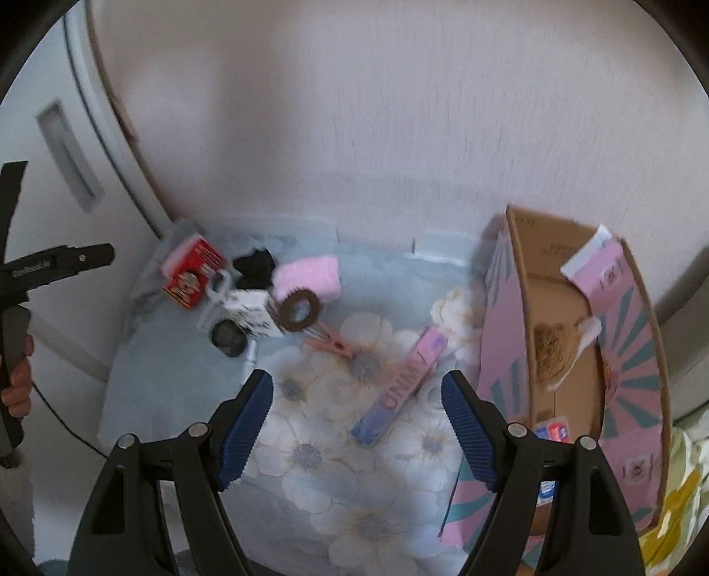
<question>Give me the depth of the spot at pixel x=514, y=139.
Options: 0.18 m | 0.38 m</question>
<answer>0.18 m</answer>
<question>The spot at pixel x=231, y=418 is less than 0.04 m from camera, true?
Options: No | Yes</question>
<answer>No</answer>
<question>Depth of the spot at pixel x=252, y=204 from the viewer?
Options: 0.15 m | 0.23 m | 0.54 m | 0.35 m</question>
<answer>0.35 m</answer>
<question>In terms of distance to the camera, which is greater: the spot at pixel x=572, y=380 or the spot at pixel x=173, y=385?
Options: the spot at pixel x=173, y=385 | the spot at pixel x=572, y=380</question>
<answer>the spot at pixel x=173, y=385</answer>
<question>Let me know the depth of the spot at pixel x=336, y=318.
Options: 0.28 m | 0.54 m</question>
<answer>0.28 m</answer>
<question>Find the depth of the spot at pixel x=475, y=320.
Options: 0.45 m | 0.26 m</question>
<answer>0.26 m</answer>
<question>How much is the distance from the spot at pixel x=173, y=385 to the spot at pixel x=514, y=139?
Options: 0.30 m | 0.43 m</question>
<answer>0.43 m</answer>
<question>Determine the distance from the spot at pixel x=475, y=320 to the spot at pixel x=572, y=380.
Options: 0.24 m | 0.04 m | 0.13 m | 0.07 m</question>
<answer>0.13 m</answer>
